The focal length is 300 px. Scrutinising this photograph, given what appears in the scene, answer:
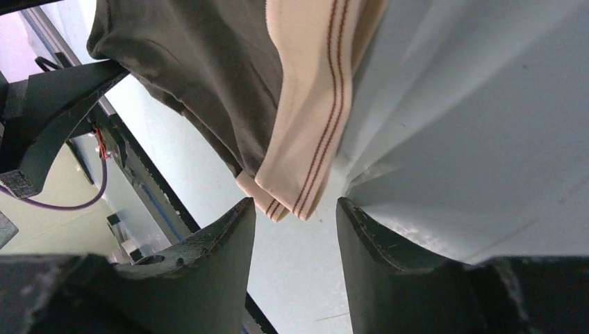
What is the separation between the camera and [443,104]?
0.321 feet

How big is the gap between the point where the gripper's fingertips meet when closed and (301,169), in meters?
0.021

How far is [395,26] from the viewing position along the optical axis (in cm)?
9.8

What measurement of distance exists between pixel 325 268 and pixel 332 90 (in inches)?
4.88

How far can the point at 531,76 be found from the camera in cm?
7.9

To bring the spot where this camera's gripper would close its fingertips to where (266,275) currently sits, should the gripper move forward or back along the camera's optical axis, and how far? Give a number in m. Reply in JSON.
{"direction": "forward", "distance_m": 0.115}

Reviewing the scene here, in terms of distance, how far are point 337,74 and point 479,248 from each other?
0.083 meters

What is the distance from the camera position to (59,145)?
18.4 cm

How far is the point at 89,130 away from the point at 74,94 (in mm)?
311

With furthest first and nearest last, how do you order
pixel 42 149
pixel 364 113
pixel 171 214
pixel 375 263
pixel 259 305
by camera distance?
pixel 171 214 → pixel 259 305 → pixel 42 149 → pixel 364 113 → pixel 375 263

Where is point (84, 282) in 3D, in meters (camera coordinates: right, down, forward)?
(-0.024, 0.013, 0.033)

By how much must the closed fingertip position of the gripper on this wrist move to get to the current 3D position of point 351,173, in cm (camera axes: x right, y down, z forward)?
(2.6, -1.5, -1.0)

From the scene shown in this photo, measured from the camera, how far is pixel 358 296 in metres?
0.095

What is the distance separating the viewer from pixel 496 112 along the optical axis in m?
0.088

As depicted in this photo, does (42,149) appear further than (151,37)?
No

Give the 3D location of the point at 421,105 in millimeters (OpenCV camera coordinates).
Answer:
(43, -22, 103)

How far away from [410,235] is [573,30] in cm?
8.8

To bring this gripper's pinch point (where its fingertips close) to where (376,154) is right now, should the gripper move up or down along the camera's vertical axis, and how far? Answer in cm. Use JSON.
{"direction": "up", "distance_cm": 2.3}

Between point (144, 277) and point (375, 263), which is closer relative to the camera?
point (144, 277)

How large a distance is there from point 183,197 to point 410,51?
302 millimetres

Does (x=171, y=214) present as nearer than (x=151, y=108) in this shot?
No

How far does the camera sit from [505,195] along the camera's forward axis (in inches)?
3.78

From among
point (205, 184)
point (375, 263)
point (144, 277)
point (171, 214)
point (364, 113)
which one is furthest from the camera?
point (171, 214)

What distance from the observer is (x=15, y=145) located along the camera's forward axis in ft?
0.528

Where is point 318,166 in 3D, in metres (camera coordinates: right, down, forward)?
(0.009, -0.001, 0.132)

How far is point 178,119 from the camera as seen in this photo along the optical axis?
0.834ft

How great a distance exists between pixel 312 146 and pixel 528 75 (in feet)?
0.249
